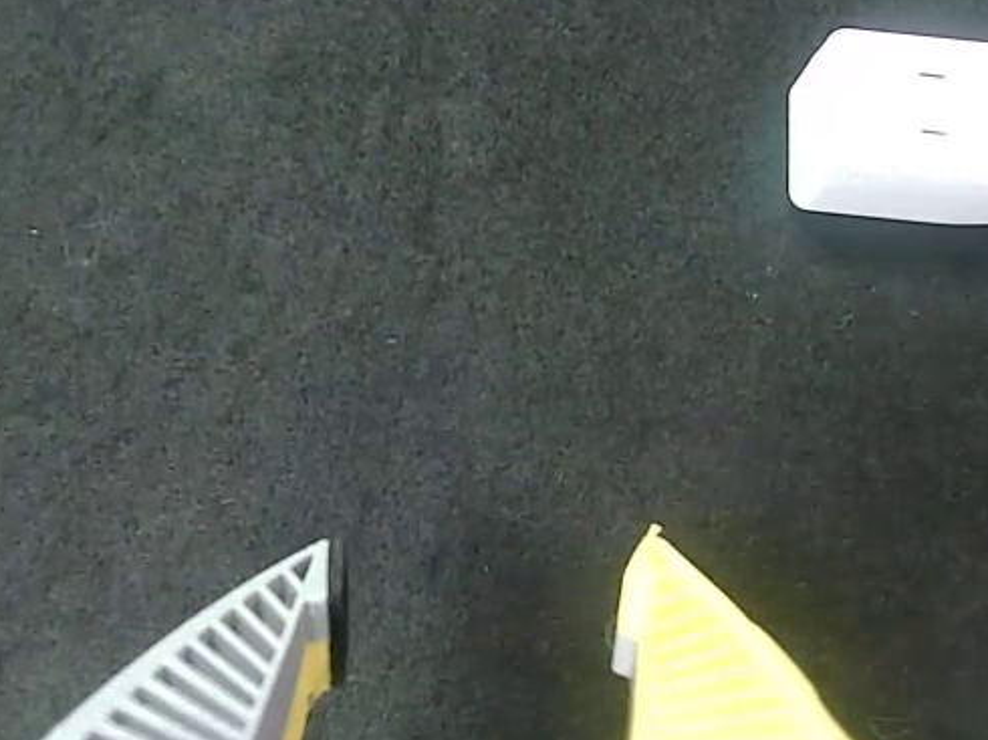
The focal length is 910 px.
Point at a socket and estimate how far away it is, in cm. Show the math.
Pixel: (920, 128)
Edges: (913, 223), (930, 37)
Size in the image = √((930 - 913)² + (223 - 37)²) = 187 px
True size ≈ 3.4 cm
Distance from the camera = focal length × true size / size in the image = 910 × 3.4 / 187 = 16.5 cm
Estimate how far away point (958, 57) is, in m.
0.170
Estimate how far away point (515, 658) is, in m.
0.167
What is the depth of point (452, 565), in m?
0.171
